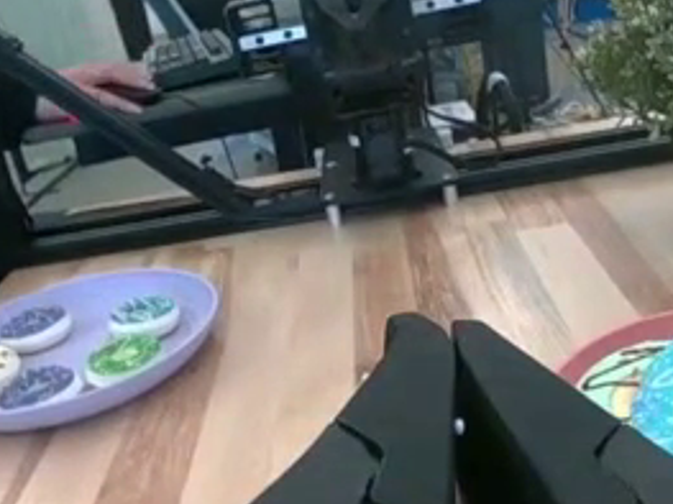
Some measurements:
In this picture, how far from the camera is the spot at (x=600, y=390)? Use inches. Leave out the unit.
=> 13.8
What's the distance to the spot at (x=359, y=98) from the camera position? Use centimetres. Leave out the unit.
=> 73.5
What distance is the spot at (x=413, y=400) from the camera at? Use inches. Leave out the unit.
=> 3.2
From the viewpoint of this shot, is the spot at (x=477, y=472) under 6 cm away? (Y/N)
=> N.
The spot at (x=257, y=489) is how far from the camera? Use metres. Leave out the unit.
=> 0.403
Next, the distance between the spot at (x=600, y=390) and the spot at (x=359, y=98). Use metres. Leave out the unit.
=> 0.440
